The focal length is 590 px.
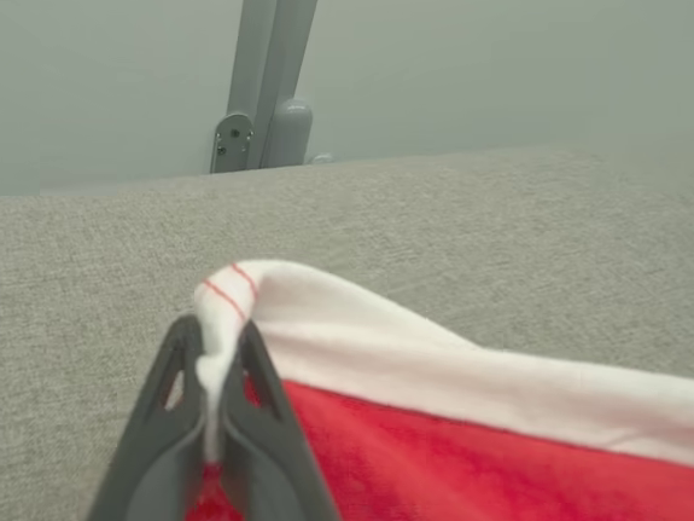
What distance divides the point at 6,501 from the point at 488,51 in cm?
59.0

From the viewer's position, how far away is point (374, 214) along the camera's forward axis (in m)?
0.217

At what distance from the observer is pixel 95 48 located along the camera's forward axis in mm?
383

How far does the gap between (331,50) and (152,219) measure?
0.357 metres

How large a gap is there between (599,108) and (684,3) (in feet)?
0.395

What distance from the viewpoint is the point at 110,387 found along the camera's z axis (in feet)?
0.416

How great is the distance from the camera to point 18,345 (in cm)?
12.9

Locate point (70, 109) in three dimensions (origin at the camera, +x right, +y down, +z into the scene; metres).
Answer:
(-0.195, -0.111, 0.398)

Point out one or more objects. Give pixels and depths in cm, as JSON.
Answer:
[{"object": "metal post", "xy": [273, 18], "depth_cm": 44.7}]

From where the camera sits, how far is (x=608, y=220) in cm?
25.0

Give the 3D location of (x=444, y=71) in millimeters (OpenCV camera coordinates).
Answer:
(85, -172, 589)

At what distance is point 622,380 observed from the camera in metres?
0.155

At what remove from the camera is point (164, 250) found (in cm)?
17.1

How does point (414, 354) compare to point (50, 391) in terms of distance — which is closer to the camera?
point (50, 391)

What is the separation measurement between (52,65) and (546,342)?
0.350 m

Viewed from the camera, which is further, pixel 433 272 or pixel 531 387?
pixel 433 272

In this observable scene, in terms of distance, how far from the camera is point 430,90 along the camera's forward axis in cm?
59.5

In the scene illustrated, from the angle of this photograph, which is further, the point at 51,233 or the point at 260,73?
the point at 260,73
